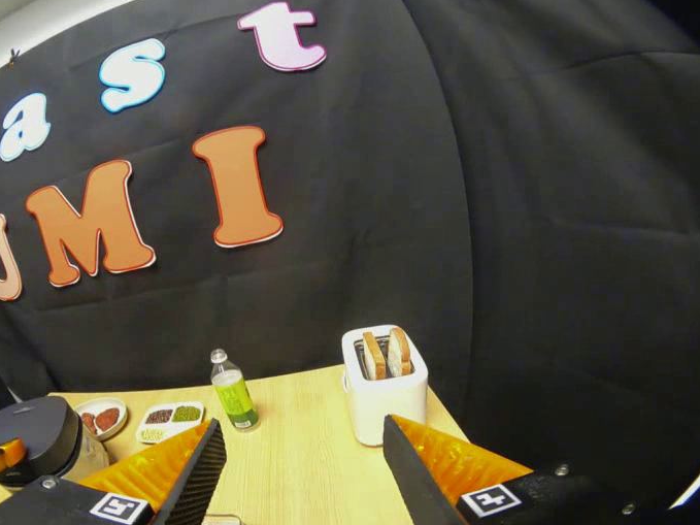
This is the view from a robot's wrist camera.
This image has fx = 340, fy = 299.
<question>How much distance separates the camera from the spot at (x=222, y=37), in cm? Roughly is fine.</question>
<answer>60cm, roughly.</answer>
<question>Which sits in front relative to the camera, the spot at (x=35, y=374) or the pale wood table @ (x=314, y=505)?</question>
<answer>The pale wood table @ (x=314, y=505).</answer>
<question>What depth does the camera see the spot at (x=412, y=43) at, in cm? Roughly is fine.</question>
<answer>Roughly 68cm from the viewpoint.</answer>
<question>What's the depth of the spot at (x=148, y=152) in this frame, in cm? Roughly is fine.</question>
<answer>Depth: 63cm.</answer>
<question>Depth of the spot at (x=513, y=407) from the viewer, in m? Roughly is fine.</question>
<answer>Close to 0.74m.</answer>
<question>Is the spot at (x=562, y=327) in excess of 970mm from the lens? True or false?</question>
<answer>False.</answer>
